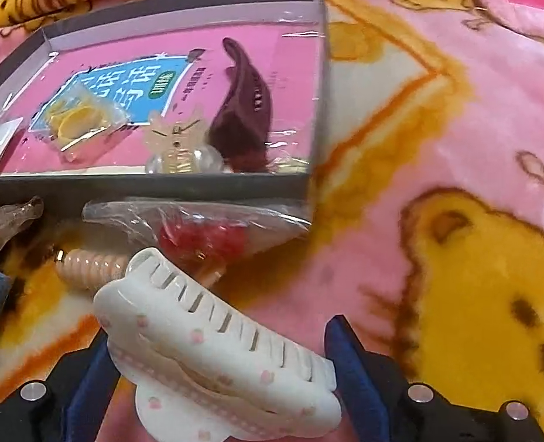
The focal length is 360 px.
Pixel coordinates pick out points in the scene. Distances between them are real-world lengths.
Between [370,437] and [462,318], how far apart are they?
0.073 metres

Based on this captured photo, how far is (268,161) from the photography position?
181mm

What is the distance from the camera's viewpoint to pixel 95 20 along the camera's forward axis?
0.295 metres

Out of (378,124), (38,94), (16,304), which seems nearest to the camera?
(16,304)

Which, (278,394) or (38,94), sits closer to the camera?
(278,394)

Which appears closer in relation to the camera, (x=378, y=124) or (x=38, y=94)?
(x=378, y=124)

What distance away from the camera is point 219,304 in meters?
0.099

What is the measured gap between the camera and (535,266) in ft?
0.422

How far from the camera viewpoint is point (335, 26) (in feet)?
0.911

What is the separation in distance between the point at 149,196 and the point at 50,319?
0.076m

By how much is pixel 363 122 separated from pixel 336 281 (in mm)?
102

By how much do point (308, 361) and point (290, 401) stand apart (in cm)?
1.5

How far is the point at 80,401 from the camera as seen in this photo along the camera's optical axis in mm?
68

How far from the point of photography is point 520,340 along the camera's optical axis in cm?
11.1

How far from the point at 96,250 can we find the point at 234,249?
0.261ft

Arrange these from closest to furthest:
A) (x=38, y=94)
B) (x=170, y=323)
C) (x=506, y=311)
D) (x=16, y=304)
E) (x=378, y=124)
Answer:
1. (x=170, y=323)
2. (x=506, y=311)
3. (x=16, y=304)
4. (x=378, y=124)
5. (x=38, y=94)

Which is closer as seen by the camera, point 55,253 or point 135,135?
point 55,253

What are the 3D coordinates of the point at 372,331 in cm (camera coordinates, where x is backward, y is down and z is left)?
(-12.8, 4.1, -3.9)

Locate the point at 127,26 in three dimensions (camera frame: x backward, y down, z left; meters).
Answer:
(-0.300, -0.196, 0.138)

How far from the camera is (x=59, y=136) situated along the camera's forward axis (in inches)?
7.76

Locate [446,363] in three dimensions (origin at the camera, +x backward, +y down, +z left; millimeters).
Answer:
(-114, 51, -66)

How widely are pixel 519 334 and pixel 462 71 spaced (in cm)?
18.4

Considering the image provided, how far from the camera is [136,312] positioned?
83mm
